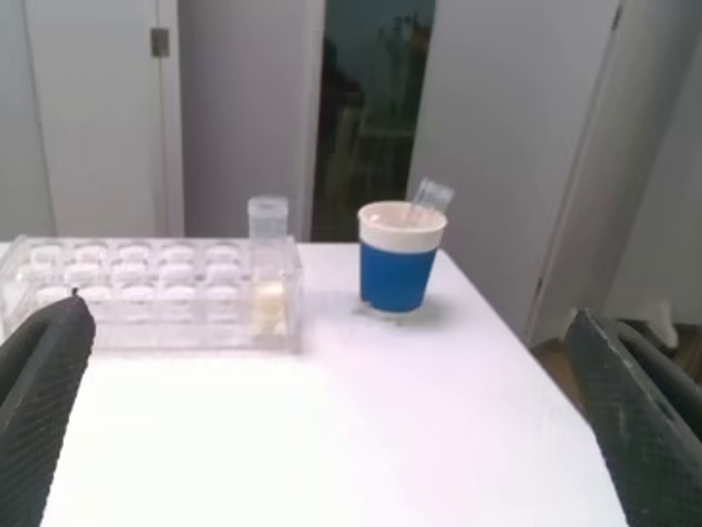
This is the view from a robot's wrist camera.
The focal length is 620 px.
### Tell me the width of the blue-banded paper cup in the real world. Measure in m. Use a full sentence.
The blue-banded paper cup is roughly 0.064m across.

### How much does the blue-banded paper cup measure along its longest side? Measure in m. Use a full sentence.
Measured end to end, the blue-banded paper cup is approximately 0.102m.

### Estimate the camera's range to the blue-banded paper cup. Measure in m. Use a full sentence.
The scene depth at the blue-banded paper cup is 0.571m.

